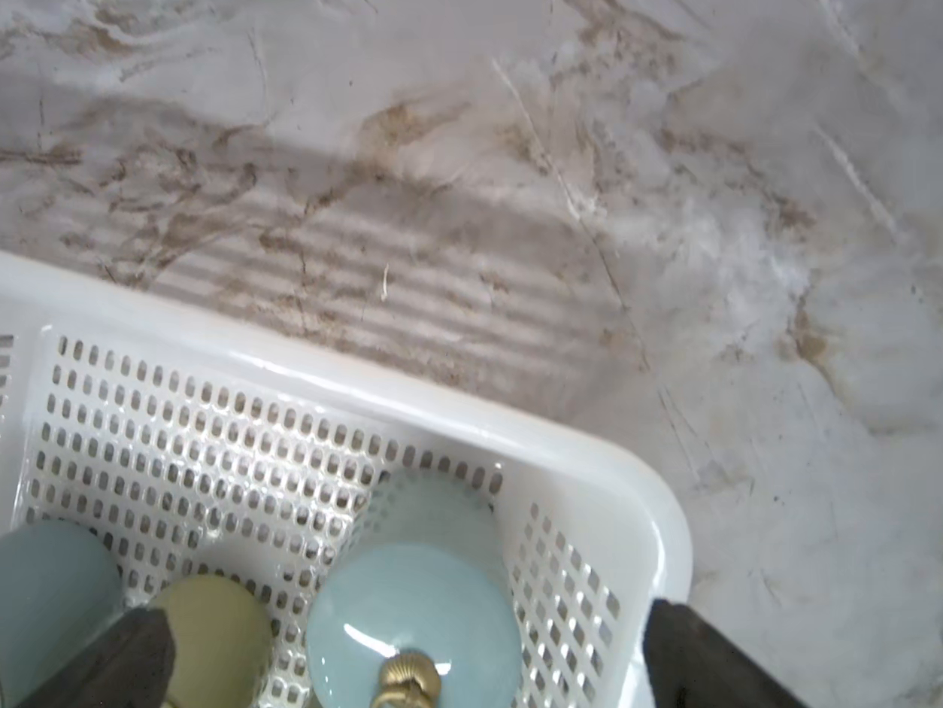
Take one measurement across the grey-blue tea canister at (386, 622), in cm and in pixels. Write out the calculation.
Real size: about 7.5 cm
Edges: (306, 638), (509, 598)
Apparent size = sqrt((509 - 306)^2 + (638 - 598)^2) = 207 px
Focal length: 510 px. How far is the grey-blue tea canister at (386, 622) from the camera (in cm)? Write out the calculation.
Distance = focal length * real size / apparent size = 510 * 7.5 / 207 = 18.5 cm
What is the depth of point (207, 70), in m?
0.267
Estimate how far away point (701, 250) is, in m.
0.254
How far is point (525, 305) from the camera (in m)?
0.263
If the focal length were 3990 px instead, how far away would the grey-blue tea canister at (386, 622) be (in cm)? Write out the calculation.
Distance = focal length * real size / apparent size = 3990 * 7.5 / 207 = 144.6 cm
